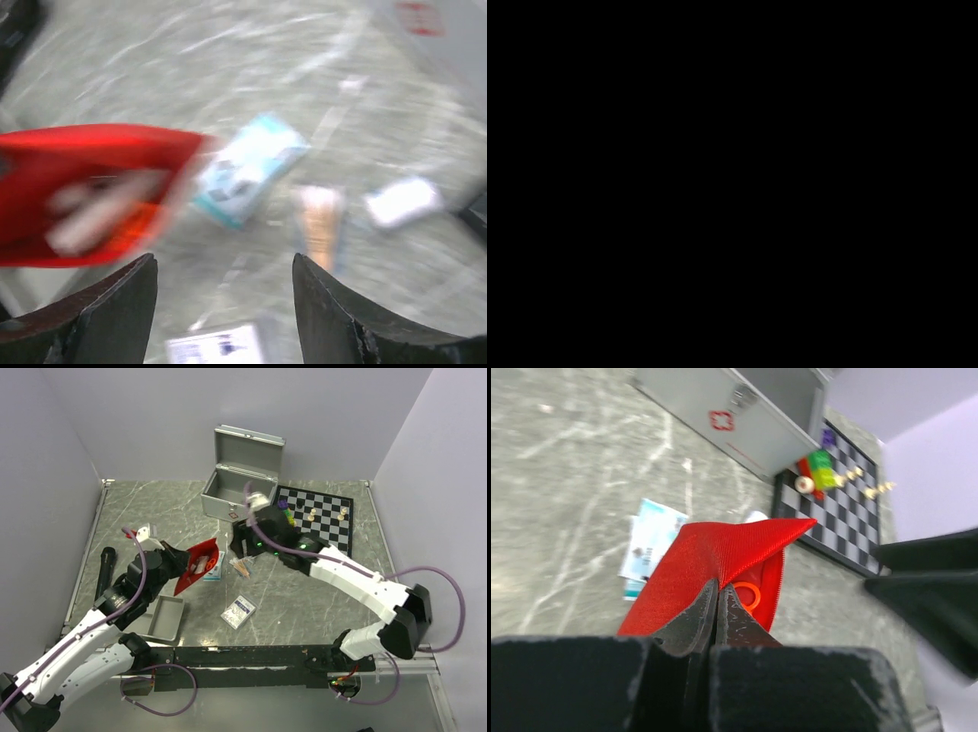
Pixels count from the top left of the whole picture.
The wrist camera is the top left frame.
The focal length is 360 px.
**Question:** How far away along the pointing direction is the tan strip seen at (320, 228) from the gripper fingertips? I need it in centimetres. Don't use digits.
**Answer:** Fourteen centimetres.

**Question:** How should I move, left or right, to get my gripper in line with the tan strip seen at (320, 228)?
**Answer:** Right.

